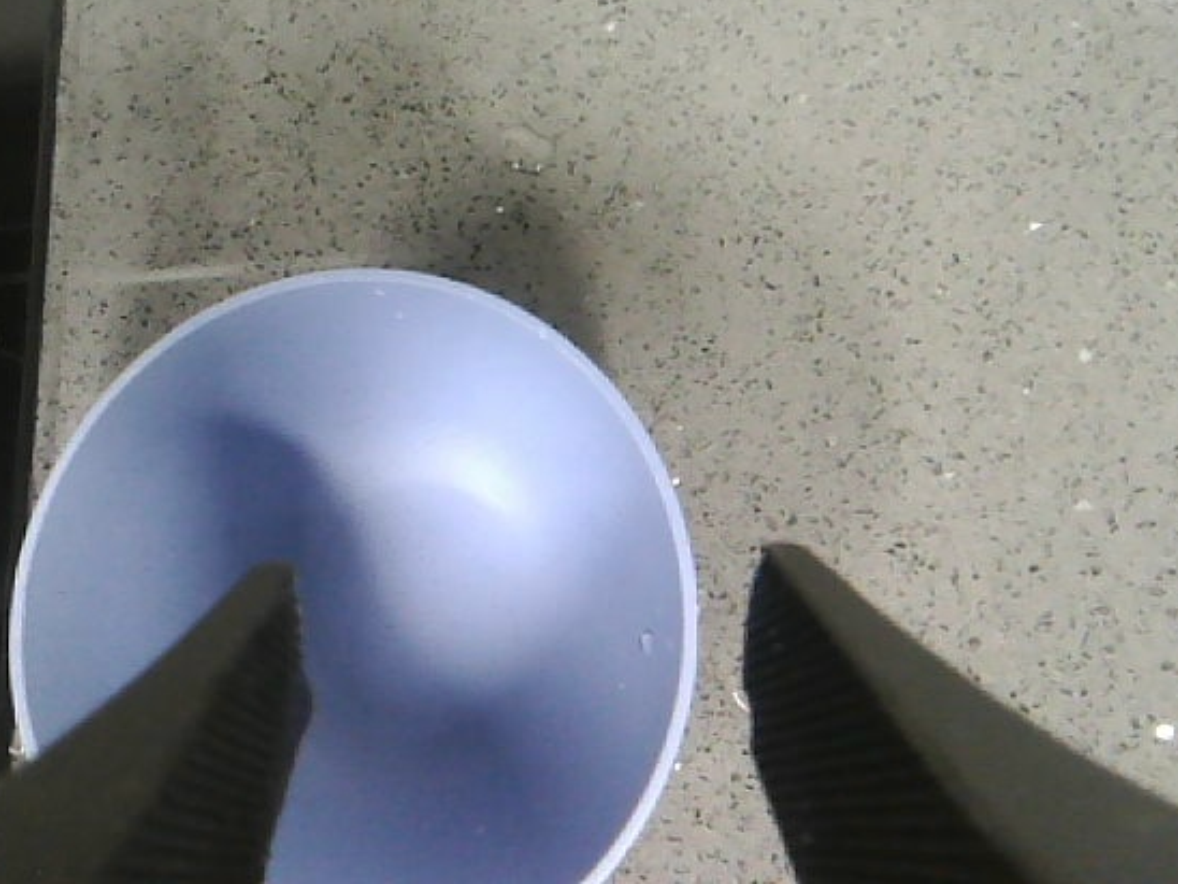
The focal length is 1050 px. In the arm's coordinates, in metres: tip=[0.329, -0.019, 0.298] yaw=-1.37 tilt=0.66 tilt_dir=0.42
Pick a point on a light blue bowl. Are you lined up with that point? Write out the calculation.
Light blue bowl: at (381, 431)
Going straight down, the gripper lands at: (625, 640)
Gap right in the image ≈ -0.069 m
Gap up in the image ≈ 0.058 m
Image right, in the arm's axes = (cos(yaw), sin(yaw)) = (cos(-1.37), sin(-1.37)) = (0.199, -0.980)
Image up, in the arm's axes = (-sin(yaw), cos(yaw)) = (0.980, 0.199)
Move = gap right * image right + gap up * image up = -0.069 * (0.199, -0.980) + 0.058 * (0.980, 0.199) = (0.043, 0.079) m
New position = tip + move = (0.329, -0.019) + (0.043, 0.079) = (0.372, 0.060) m
Distance to move = sqrt(0.043^2 + 0.079^2) = 0.090 m
Lined up (within 0.02 m)? 0.090 >= 0.02, so no
